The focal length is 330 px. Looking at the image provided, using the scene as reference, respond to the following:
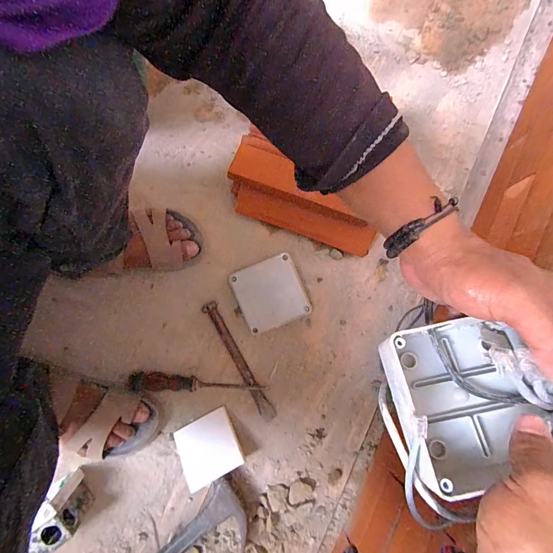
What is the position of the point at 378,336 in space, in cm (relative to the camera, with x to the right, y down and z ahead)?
(16.8, 9.8, 54.1)

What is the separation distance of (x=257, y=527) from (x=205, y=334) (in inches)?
11.55

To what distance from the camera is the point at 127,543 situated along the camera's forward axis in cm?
48.4

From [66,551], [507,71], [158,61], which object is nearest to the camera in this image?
[158,61]

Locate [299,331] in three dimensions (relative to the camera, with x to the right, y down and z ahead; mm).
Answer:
(38, 92, 552)

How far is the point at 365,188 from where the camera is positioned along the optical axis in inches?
9.15

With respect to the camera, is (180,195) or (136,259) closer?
(136,259)

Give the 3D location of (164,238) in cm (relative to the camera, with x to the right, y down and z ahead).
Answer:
(-17.9, -6.2, 52.8)

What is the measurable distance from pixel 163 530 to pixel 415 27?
974 mm

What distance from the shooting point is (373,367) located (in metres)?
0.530

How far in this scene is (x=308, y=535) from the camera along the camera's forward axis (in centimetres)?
48.3

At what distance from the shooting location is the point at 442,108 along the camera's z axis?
0.610 meters

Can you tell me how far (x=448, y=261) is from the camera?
0.683 feet

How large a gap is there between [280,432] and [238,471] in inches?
3.30

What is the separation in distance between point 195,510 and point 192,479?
63 millimetres

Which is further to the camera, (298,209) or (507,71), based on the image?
(507,71)

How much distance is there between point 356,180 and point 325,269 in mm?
338

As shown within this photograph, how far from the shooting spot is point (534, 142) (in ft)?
1.703

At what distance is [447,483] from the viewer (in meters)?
0.202

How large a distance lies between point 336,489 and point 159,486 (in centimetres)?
27.0

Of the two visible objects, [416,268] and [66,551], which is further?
[66,551]

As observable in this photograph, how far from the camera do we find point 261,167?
1.721ft

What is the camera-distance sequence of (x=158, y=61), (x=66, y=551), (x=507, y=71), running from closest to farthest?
(x=158, y=61) < (x=66, y=551) < (x=507, y=71)
